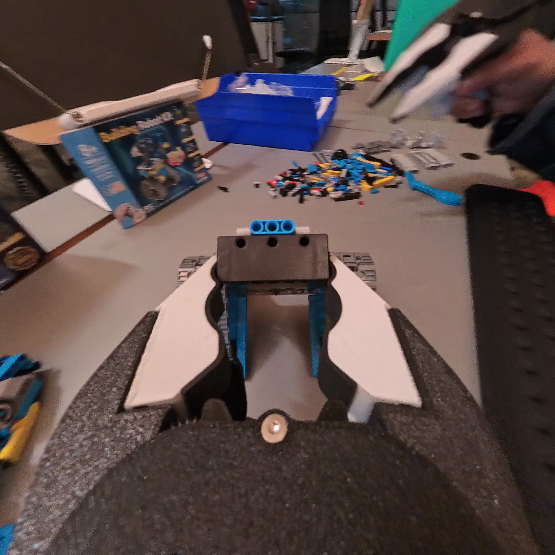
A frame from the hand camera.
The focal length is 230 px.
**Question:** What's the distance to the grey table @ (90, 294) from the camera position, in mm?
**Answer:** 274 millimetres or so.

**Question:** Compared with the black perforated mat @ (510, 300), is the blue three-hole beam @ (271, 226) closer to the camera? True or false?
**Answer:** true

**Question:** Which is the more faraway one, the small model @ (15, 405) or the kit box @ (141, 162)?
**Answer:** The kit box is farther.

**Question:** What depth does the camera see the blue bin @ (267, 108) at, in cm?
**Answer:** 47.9 centimetres or so.

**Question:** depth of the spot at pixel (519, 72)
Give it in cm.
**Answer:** Maybe 24.5 centimetres.

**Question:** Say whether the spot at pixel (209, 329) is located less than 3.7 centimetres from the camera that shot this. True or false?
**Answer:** false

